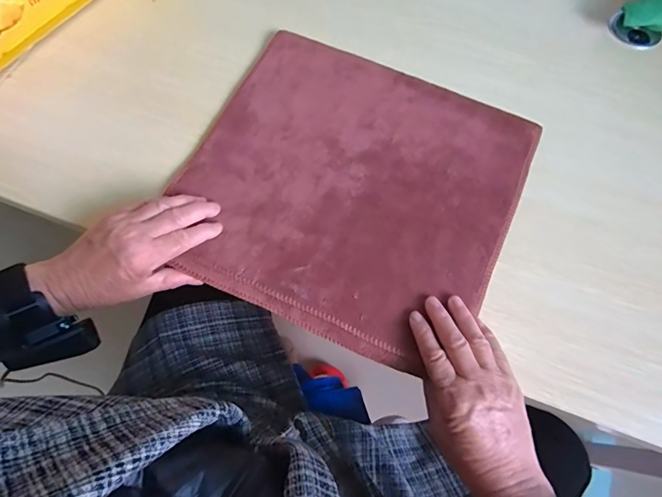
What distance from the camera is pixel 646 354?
0.38 metres

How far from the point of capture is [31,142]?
44.5 cm

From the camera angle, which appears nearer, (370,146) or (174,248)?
(174,248)

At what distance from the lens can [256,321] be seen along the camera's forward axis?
54.6 cm

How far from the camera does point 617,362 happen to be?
1.229 feet

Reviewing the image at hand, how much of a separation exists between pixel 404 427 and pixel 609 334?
0.26 metres

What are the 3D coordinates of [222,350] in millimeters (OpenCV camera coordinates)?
(-137, 128, 503)

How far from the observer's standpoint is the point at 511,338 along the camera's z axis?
0.38 meters

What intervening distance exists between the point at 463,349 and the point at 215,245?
0.25 metres

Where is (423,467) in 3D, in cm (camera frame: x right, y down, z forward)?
(10.8, 25.6, 46.8)

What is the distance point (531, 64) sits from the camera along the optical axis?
0.51m

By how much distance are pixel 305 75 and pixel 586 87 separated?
348 mm

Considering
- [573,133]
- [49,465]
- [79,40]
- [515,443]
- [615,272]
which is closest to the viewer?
[49,465]

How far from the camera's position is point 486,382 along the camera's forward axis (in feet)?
1.06

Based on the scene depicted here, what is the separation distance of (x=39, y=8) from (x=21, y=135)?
0.17 metres

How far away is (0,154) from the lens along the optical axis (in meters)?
0.44

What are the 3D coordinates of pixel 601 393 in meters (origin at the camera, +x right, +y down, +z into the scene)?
(0.242, 0.130, 0.360)

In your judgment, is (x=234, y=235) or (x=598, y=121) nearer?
(x=234, y=235)

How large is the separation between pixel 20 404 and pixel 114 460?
7.4 cm

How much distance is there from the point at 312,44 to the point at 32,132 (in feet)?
1.13

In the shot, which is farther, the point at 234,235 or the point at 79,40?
the point at 79,40

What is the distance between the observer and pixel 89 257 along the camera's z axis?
0.35 metres

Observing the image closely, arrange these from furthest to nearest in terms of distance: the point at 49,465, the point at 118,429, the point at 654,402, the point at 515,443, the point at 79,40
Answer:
1. the point at 79,40
2. the point at 654,402
3. the point at 515,443
4. the point at 118,429
5. the point at 49,465
